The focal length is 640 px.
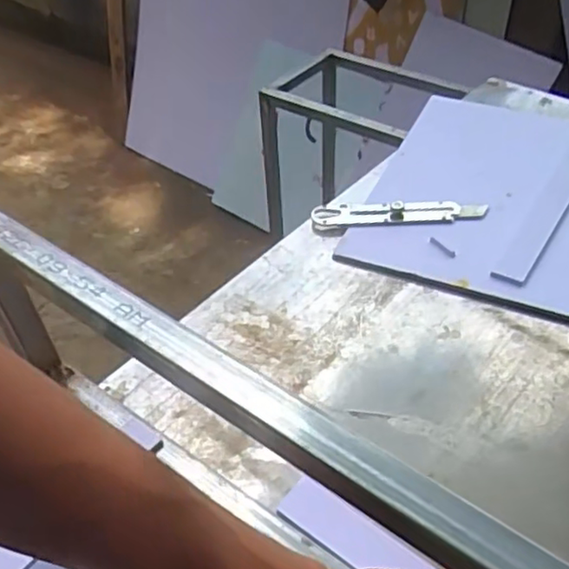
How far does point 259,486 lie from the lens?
40.6 centimetres

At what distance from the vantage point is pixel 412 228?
562 millimetres

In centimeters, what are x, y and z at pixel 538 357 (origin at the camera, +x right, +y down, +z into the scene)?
(18.6, 5.4, 45.6)

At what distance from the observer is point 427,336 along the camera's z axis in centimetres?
48.1

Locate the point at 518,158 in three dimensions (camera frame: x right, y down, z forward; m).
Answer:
(0.228, -0.122, 0.622)

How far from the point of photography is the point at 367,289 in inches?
20.57

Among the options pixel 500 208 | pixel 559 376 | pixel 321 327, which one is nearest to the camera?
pixel 559 376

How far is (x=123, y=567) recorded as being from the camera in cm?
26.5

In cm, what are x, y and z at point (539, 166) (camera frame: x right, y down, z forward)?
(24.4, -11.2, 60.7)

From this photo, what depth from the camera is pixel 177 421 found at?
447 millimetres

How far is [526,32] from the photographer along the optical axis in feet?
4.183

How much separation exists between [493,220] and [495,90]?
0.808 ft

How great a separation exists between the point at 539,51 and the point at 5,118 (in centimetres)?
165.9

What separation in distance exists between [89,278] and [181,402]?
0.159 meters

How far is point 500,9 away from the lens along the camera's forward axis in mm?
1290

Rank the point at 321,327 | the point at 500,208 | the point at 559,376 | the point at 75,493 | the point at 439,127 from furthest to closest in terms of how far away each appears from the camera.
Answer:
the point at 439,127 → the point at 500,208 → the point at 321,327 → the point at 559,376 → the point at 75,493

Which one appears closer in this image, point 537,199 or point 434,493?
point 434,493

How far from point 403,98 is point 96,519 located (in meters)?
1.353

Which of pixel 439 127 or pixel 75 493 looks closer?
pixel 75 493

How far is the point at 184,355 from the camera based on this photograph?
28.6 centimetres

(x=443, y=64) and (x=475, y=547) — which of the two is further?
(x=443, y=64)

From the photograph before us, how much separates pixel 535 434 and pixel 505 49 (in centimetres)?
110.1

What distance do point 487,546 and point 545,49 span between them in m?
1.264
